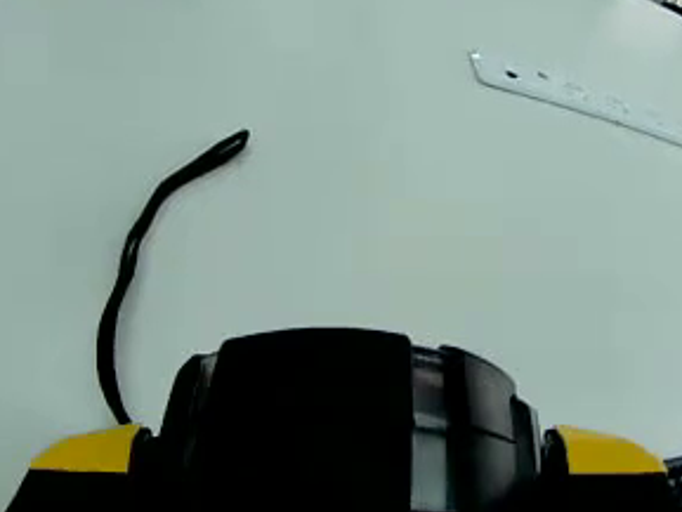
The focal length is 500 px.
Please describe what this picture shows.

A black and yellow gripper reaches over a pale surface with a black cord on the left and a flat white strip with dark marks at the upper right.

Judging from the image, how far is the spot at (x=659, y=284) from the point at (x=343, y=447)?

0.231m

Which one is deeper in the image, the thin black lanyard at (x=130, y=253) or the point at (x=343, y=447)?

The thin black lanyard

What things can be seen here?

A black looped cord, a flat white strip and parts of a black and yellow gripper are in view.

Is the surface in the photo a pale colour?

Yes, the surface is pale.

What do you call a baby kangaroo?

A joey

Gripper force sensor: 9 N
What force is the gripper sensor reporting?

The gripper force sensor reads 9 N.

